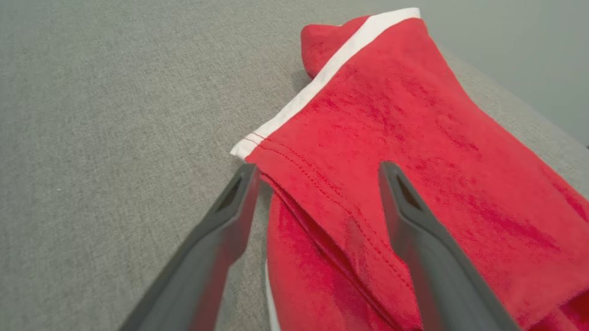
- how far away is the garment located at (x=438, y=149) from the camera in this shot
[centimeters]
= 14.4
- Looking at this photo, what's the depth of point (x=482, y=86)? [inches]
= 11.8
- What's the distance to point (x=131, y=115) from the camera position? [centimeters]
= 20.3
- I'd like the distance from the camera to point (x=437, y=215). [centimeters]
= 13.1
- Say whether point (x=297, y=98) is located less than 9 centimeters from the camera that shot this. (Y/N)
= N
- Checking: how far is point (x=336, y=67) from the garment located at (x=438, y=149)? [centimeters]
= 7.4
